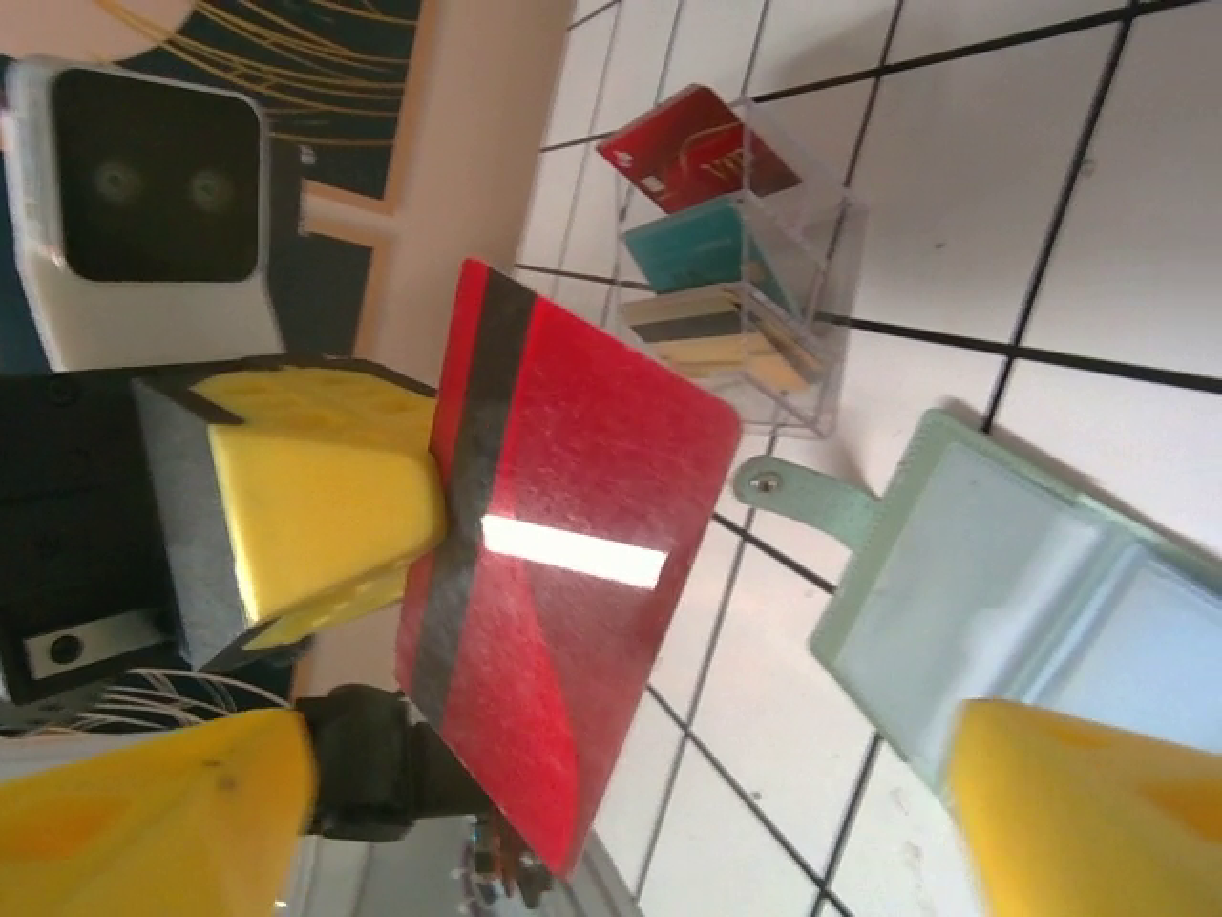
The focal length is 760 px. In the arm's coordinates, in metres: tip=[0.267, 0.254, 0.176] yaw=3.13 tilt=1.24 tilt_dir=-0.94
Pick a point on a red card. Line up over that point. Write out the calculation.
Red card: at (571, 574)
Going straight down, the gripper lands: right of the picture
Error right in the picture: about -0.009 m
Error up in the picture: about 0.024 m
Picture right, in the arm's axes = (cos(yaw), sin(yaw)) = (cos(3.13), sin(3.13)) = (-1.000, 0.012)
Picture up, in the arm's axes = (-sin(yaw), cos(yaw)) = (-0.012, -1.000)
Move = error right * picture right + error up * picture up = -0.009 * (-1.000, 0.012) + 0.024 * (-0.012, -1.000) = (0.009, -0.024) m
Target = tip + move = (0.267, 0.254) + (0.009, -0.024) = (0.276, 0.230) m
Length of the move = sqrt(0.009^2 + (-0.024)^2) = 0.026 m
Lined up before moving (within 0.02 m)? 0.026 >= 0.02, so no
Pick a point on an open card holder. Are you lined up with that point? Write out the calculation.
Open card holder: at (993, 595)
Going straight down, the gripper lands: right of the picture
Error right in the picture: about -0.056 m
Error up in the picture: about 0.045 m
Picture right, in the arm's axes = (cos(yaw), sin(yaw)) = (cos(3.13), sin(3.13)) = (-1.000, 0.012)
Picture up, in the arm's axes = (-sin(yaw), cos(yaw)) = (-0.012, -1.000)
Move = error right * picture right + error up * picture up = -0.056 * (-1.000, 0.012) + 0.045 * (-0.012, -1.000) = (0.055, -0.046) m
Target = tip + move = (0.267, 0.254) + (0.055, -0.046) = (0.322, 0.208) m
Length of the move = sqrt(0.055^2 + (-0.046)^2) = 0.072 m
Lined up (within 0.02 m)? 0.072 >= 0.02, so no
